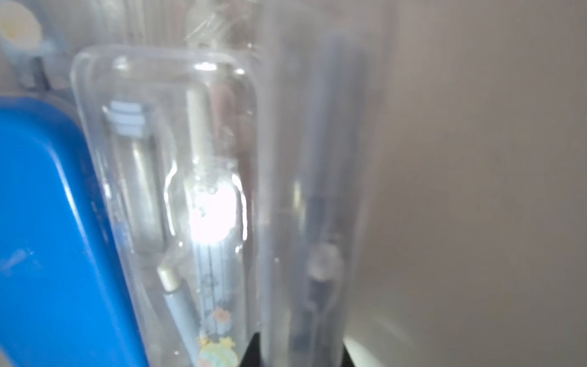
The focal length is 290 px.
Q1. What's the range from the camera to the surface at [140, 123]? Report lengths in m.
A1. 0.082 meters.

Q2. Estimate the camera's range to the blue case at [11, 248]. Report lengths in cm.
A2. 8.6 centimeters.

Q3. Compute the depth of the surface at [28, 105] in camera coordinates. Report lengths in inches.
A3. 3.1 inches.

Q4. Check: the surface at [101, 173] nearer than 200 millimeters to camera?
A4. Yep.

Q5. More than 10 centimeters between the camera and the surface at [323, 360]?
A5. Nope.

